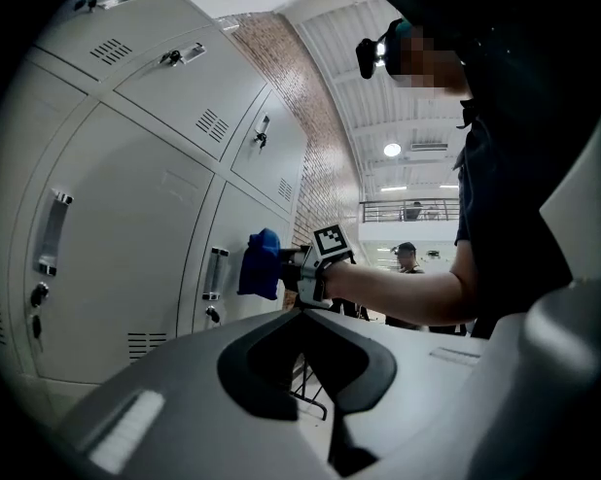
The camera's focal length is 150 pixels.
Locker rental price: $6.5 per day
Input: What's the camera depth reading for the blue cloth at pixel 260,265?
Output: 0.29 metres.
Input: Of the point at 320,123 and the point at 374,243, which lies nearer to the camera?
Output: The point at 320,123.
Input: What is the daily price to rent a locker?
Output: $6.5
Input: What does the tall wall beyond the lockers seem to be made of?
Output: Brick
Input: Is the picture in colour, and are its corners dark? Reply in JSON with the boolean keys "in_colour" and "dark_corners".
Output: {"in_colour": true, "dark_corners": true}
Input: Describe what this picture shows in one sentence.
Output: A wide-angle view past a gripper shows a person in dark clothing with a headlamp reaching out beside a bank of grey lockers, with a blue item near their hand and another person in the background.
